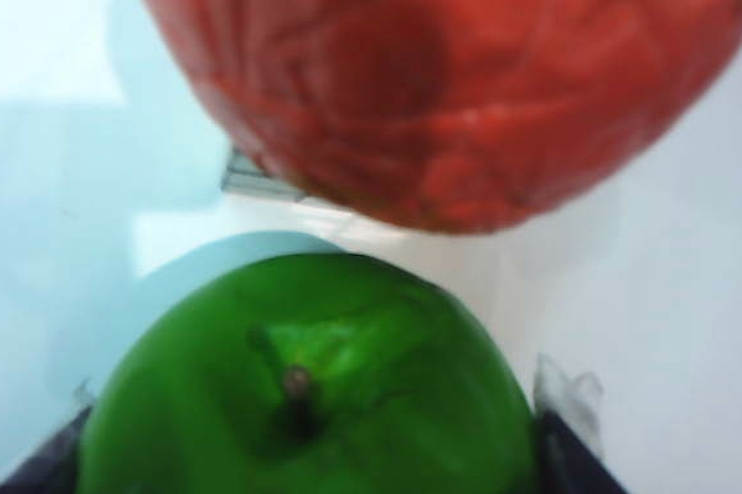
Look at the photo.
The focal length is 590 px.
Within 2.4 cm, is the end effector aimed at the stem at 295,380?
yes
